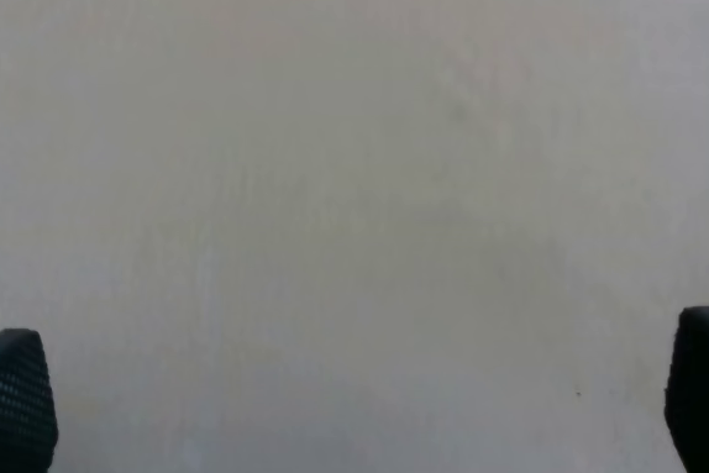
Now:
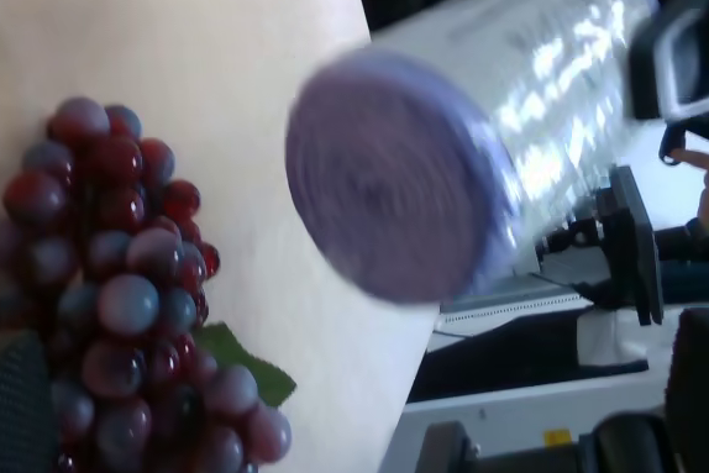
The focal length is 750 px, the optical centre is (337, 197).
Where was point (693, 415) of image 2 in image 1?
on the gripper
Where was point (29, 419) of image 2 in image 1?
on the gripper
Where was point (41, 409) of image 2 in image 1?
on the gripper
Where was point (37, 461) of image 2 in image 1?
on the gripper
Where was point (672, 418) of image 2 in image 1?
on the gripper
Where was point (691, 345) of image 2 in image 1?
on the gripper
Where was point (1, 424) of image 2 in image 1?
on the gripper
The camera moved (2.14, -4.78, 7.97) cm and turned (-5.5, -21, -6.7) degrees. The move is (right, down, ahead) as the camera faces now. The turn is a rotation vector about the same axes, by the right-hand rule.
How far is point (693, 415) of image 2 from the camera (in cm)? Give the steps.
Match in image 1: it moves with the camera, so can't triangulate
Depth by eye ≈ 11.4 cm
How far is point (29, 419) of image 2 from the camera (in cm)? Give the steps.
Match in image 1: it moves with the camera, so can't triangulate
Depth by eye ≈ 11.2 cm
